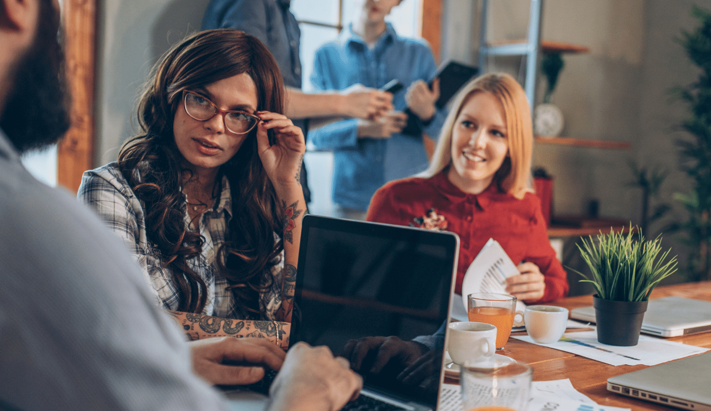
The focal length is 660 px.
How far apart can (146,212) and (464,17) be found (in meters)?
2.65

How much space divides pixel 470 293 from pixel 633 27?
12.1ft

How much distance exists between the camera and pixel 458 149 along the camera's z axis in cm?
195

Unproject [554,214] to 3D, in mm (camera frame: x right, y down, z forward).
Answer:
(1219, 55, 3995)

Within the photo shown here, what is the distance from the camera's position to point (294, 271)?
1.34 m

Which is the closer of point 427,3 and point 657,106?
point 427,3

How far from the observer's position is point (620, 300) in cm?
122

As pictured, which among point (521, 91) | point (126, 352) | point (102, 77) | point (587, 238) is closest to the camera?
point (126, 352)

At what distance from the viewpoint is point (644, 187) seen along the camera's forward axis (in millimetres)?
4227

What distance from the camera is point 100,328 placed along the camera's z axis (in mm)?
475

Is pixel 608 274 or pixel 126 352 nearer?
pixel 126 352

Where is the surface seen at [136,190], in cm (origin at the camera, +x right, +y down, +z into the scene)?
(-41, -3, 126)

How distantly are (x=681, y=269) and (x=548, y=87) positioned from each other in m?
1.54

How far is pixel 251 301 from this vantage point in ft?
4.50

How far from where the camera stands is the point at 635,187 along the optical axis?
449 centimetres

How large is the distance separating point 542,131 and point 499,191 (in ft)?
6.32

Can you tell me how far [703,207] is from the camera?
3.71 m

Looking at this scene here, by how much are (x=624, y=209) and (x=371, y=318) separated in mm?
3999

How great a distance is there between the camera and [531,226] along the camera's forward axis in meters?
1.97

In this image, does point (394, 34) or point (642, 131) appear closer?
point (394, 34)

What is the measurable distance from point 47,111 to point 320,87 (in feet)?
7.27

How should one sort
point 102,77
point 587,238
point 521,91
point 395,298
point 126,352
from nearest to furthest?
1. point 126,352
2. point 395,298
3. point 521,91
4. point 102,77
5. point 587,238

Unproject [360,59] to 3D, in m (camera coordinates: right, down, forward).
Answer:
(0.02, -0.61, 2.76)
